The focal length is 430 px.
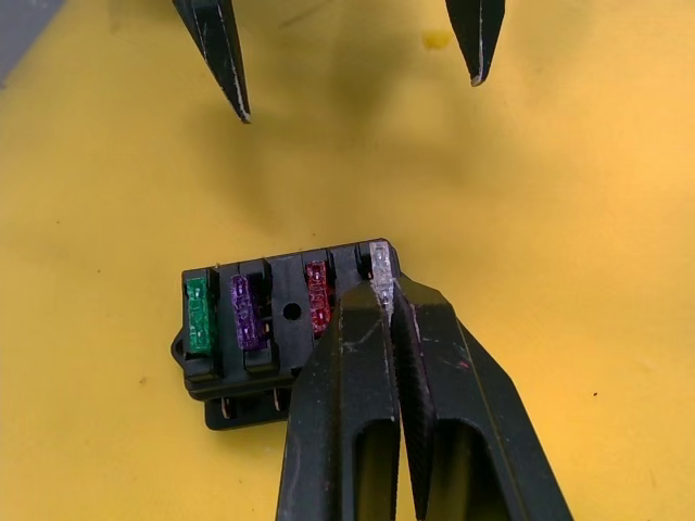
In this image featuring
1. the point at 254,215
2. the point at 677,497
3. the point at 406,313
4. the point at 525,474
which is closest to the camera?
the point at 525,474

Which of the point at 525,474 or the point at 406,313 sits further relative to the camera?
the point at 406,313

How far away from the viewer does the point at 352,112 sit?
179 mm

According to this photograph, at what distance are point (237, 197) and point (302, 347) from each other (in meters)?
0.072

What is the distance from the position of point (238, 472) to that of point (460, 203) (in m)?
0.120

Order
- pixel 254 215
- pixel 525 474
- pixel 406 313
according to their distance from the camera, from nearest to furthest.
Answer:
pixel 525 474 → pixel 406 313 → pixel 254 215

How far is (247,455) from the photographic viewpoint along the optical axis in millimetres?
135

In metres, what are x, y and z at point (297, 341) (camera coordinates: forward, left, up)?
(0.127, 0.015, -0.025)

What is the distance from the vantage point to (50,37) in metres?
0.218

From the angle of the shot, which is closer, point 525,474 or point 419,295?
point 525,474

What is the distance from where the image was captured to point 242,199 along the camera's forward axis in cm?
16.7

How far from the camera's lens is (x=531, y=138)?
0.168 metres

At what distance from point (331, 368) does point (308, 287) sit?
2.42 inches

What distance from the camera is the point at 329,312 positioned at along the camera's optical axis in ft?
0.414

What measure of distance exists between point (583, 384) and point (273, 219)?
120 mm

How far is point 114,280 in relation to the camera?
15.8cm

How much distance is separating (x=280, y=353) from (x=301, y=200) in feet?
0.211

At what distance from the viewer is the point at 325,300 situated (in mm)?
125

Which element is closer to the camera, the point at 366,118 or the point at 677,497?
the point at 677,497

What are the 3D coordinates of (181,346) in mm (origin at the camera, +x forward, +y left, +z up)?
(135, 53, -29)

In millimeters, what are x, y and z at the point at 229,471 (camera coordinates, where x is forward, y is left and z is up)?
(133, 37, -68)

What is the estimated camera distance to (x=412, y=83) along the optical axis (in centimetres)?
18.3
